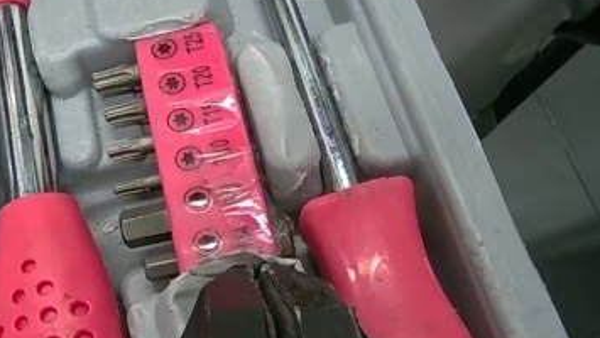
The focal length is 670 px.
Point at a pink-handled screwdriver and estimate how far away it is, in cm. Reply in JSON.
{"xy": [401, 272], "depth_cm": 9.9}
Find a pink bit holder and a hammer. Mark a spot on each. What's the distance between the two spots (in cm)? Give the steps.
Pink bit holder: pixel (196, 146), depth: about 11.1 cm
Hammer: pixel (22, 152), depth: about 12.2 cm
Offset in the image plane: about 3.2 cm
Depth offset = 12.2 - 11.1 = 1.1 cm
Distance = sqrt(offset in the image plane^2 + depth offset^2) = sqrt(3.2^2 + 1.1^2) = 3.4 cm
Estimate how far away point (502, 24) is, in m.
0.254
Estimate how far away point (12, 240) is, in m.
0.112
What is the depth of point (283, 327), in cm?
7.5
